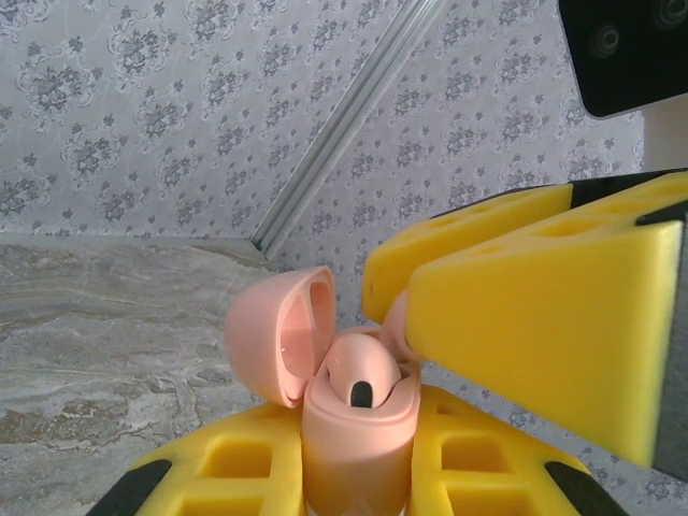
Input: How far back from pixel column 436, row 477 is pixel column 176, row 270 along the optical axis? A rough figure will do.
Output: 51 cm
Input: Which is closer to the camera if you compare pixel column 400, row 23 and the nearby charging case near column 360, row 441?
Output: The nearby charging case near column 360, row 441
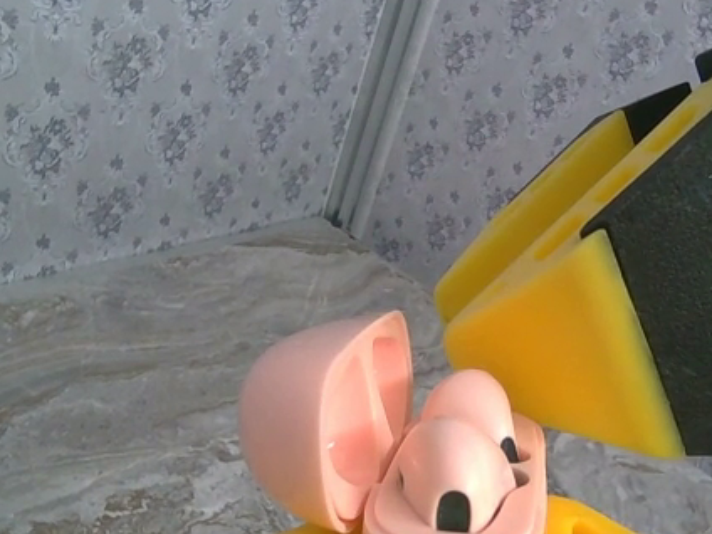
Input: How far back from pixel column 672, row 427 is pixel column 133, row 459 along the optical axis? A rough figure will do.
Output: 33 cm
Input: Which is closer to the camera if you compare pixel column 200, row 368 and pixel column 340, row 32?
Output: Pixel column 200, row 368
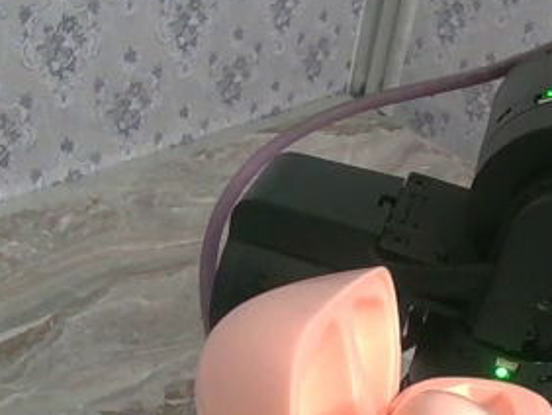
Input: Which is closer to the camera if you compare pixel column 208, row 59 and pixel column 108, row 351?
Output: Pixel column 108, row 351
